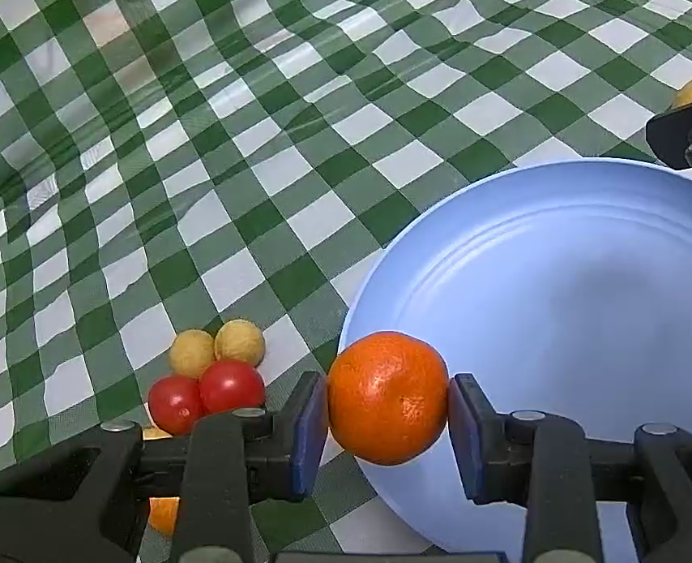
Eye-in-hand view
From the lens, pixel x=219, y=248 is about 37.1 cm away.
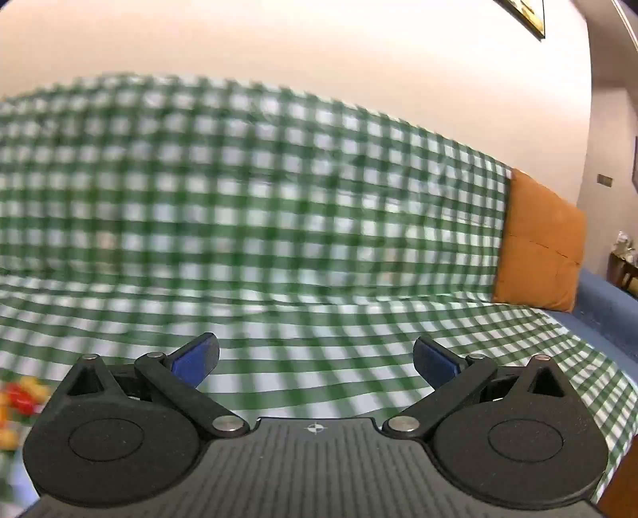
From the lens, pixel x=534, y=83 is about 79.9 cm away.
